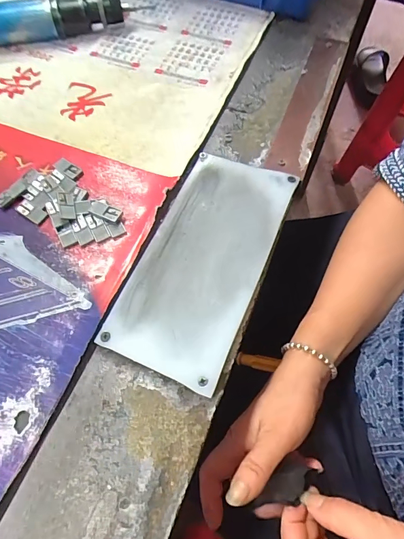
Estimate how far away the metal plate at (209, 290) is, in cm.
30.9
